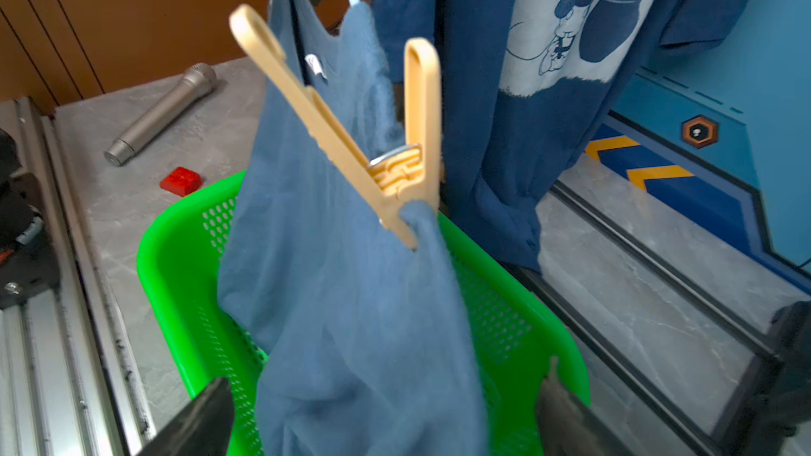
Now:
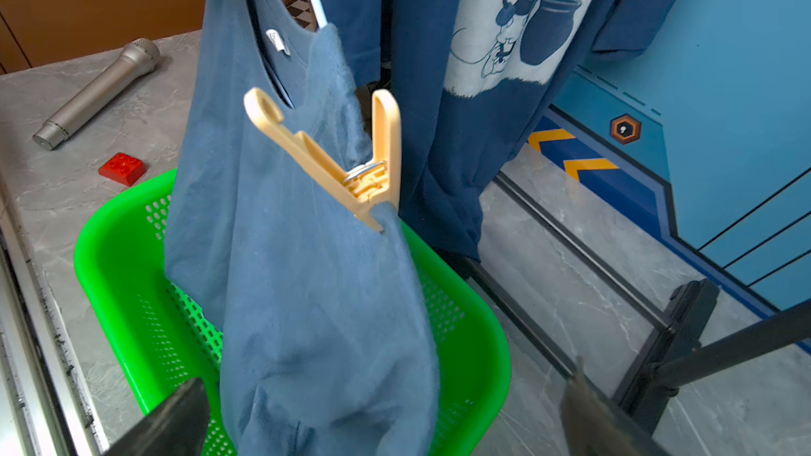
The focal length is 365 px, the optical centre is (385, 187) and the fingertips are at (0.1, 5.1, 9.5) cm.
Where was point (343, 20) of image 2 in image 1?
[397, 5]
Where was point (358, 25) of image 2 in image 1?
[411, 12]
